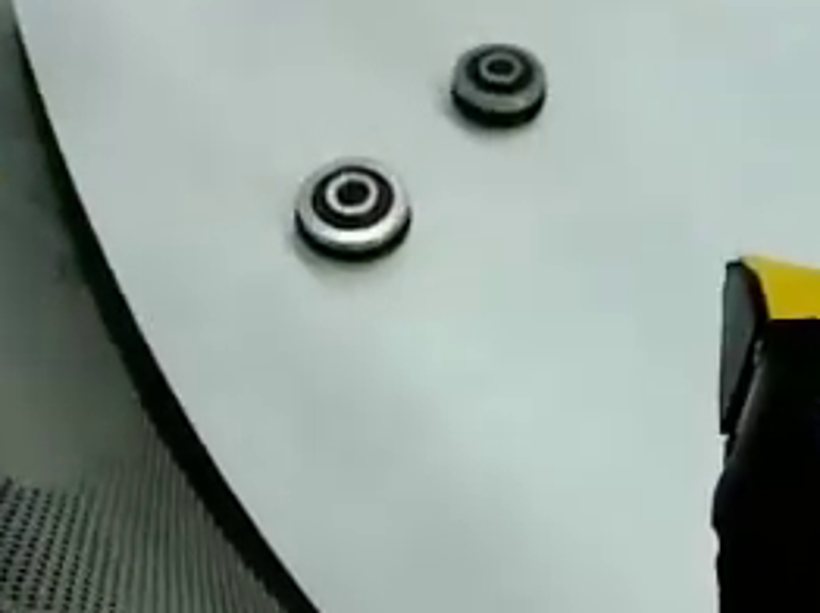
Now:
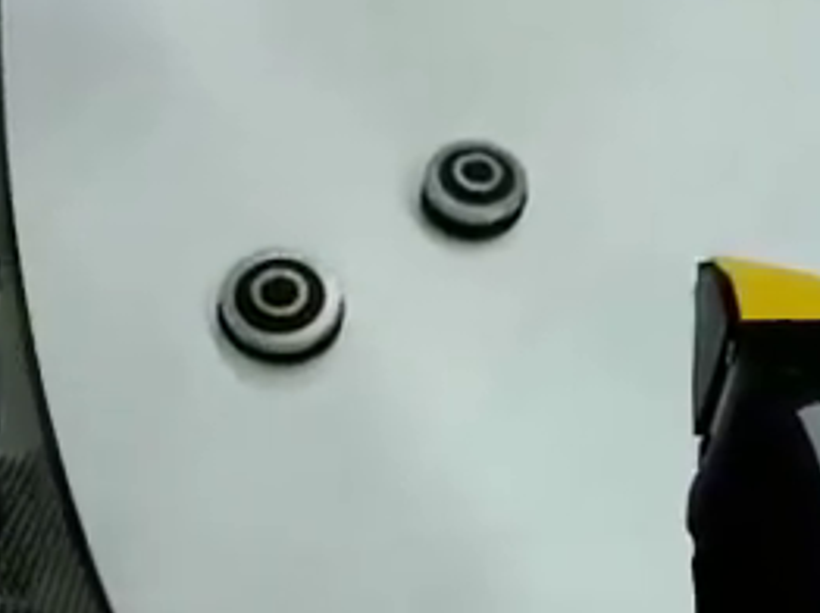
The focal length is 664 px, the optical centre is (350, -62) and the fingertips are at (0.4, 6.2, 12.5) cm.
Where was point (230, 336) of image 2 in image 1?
[309, 241]
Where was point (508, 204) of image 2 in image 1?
[531, 94]
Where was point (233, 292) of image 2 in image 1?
[309, 200]
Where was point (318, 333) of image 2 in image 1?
[392, 227]
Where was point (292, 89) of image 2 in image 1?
[312, 28]
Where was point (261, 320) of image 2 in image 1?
[339, 221]
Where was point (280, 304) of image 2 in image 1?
[354, 204]
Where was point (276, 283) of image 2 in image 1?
[349, 186]
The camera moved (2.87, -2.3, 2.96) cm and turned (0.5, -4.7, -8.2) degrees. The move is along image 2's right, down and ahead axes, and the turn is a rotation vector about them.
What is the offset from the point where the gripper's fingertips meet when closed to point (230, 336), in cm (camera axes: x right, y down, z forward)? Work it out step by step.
Match in image 1: (309, 241)
Lens distortion: too large to triangulate
Depth by eye ≈ 19.5 cm
Right of the camera ≈ -4.1 cm
Down from the camera ≈ 13.6 cm
From the fingertips = (right, down, depth) − fingertips = (-4.1, 13.6, 19.5) − (0.4, 6.2, 12.5) = (-4.5, 7.4, 7.0) cm
If I closed now, would that point be between the fingertips? no
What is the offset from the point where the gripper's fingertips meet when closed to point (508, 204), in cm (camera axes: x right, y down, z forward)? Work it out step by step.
Match in image 1: (531, 94)
Lens distortion: too large to triangulate
Depth by eye ≈ 23.9 cm
Right of the camera ≈ 6.2 cm
Down from the camera ≈ 10.4 cm
From the fingertips = (right, down, depth) − fingertips = (6.2, 10.4, 23.9) − (0.4, 6.2, 12.5) = (5.8, 4.2, 11.4) cm
If I closed now, would that point be between the fingertips? no
